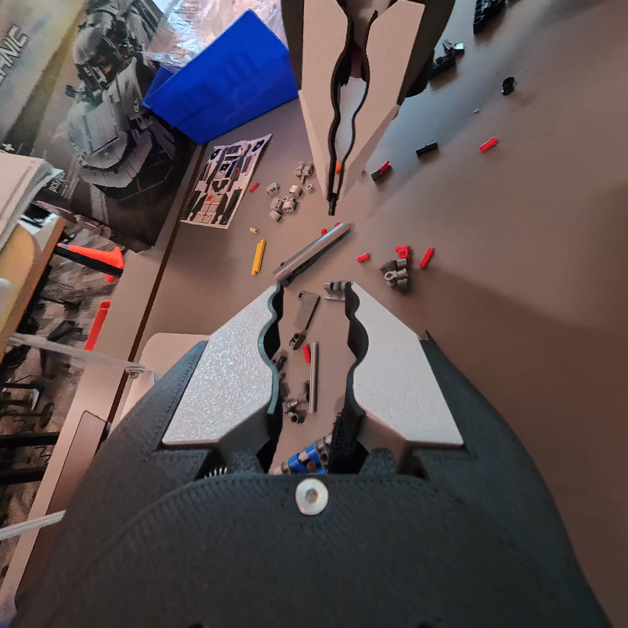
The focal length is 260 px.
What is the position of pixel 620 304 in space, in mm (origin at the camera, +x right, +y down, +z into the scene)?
(153, -5, 132)

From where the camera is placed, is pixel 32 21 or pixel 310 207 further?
pixel 32 21

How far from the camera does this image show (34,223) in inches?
153.18

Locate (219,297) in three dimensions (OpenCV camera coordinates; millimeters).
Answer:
(-116, -20, 323)

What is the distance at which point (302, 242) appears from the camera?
0.273 meters

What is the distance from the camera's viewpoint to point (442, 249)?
7.47 inches

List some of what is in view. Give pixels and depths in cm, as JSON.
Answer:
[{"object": "shiny metal screw", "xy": [311, 496], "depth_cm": 5.2}, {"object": "sticker sheet", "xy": [227, 183], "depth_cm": 40.2}]

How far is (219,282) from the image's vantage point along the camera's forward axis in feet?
1.092

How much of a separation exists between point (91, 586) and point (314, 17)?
8.99 inches

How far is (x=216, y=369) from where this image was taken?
0.268 ft

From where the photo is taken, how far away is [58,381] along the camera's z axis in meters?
2.773

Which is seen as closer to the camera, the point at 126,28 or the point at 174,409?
the point at 174,409

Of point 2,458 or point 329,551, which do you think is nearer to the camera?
point 329,551

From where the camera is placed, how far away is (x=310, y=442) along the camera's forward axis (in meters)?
0.199

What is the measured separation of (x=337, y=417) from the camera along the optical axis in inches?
7.52

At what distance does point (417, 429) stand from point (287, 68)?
43.3cm

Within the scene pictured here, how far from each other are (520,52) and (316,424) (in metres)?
0.328

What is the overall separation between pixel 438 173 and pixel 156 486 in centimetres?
25.2
